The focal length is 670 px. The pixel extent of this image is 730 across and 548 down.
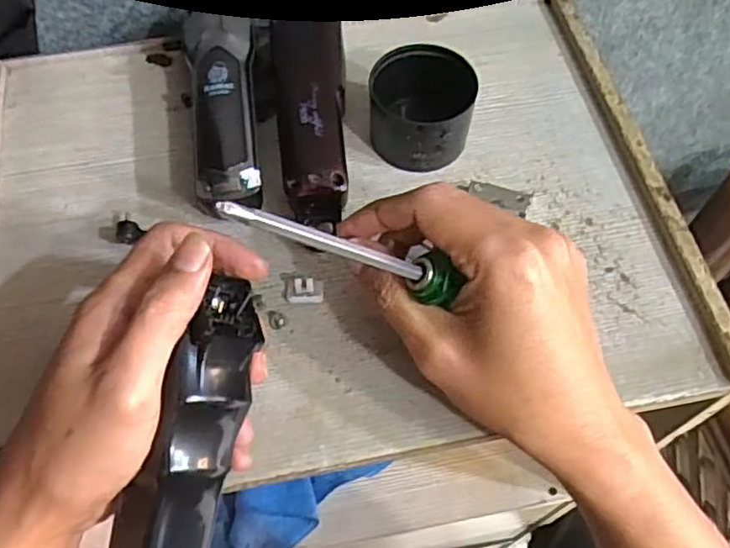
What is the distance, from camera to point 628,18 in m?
0.56

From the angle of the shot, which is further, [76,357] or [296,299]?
[296,299]

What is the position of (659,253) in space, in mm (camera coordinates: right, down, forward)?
(165, -12, 373)

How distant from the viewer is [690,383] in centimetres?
33.6

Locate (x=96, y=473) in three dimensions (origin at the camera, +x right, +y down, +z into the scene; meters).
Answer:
(-0.102, 0.076, 0.252)

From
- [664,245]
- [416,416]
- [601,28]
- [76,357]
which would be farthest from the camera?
[601,28]

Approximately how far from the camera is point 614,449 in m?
0.28

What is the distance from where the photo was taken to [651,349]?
1.137ft

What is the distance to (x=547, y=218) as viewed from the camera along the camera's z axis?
1.263 ft

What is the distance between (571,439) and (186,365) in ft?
0.54

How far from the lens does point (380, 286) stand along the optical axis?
0.979ft

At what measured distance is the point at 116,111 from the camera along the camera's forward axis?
1.390 feet

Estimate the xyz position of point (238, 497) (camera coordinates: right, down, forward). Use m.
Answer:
(-0.106, 0.188, 0.560)

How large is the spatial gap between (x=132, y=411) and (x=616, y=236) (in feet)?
0.90

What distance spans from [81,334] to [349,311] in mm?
138

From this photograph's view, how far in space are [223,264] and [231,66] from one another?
137mm

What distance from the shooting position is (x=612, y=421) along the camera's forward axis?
0.29 m

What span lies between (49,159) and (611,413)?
0.35 meters

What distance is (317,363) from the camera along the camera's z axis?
34.4 cm

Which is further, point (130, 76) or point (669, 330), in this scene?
point (130, 76)

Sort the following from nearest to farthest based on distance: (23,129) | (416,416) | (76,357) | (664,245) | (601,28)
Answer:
(76,357), (416,416), (664,245), (23,129), (601,28)

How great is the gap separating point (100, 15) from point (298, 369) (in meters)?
0.30

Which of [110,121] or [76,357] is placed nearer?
[76,357]
